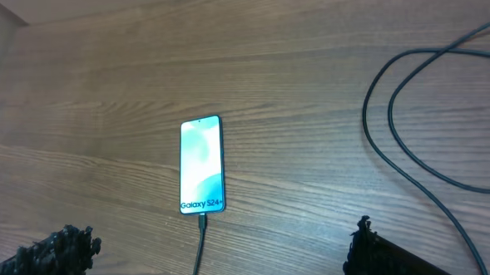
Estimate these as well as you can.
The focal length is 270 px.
Counting only the direction the gripper points, the phone is ahead of the jaw tips by 28.4 centimeters.
Centering the tool tip on the phone calls for a sideways translation of 3.1 centimeters to the left.
